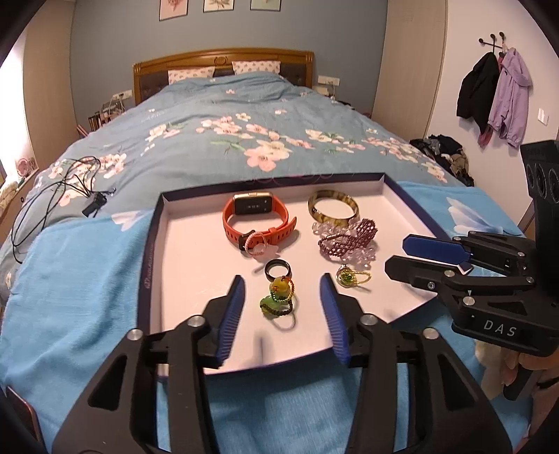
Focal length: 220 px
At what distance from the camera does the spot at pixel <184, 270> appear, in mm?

Looking through the camera, the spot at pixel <184, 270> is about 174 mm away.

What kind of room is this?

A bedroom.

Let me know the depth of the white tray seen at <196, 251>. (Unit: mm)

Measured from the camera, the white tray seen at <196, 251> is 191 mm away.

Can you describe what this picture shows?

A black gripper reaches toward a shallow tray holding a watch and several pieces of jewellery, with a bed and hanging clothes in the background.

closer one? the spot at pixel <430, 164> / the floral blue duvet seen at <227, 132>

Of the spot at pixel <430, 164> and the floral blue duvet seen at <227, 132>, the shallower in depth is the floral blue duvet seen at <227, 132>.

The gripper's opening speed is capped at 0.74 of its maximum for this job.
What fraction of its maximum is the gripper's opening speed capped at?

The opening speed is capped at 0.74 of its maximum.

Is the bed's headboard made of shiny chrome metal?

No, it looks like brown wood.

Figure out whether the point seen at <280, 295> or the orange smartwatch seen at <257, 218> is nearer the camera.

Of the orange smartwatch seen at <257, 218> and the point seen at <280, 295>, the lower depth value goes to the point seen at <280, 295>.

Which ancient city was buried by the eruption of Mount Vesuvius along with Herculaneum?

Pompeii.

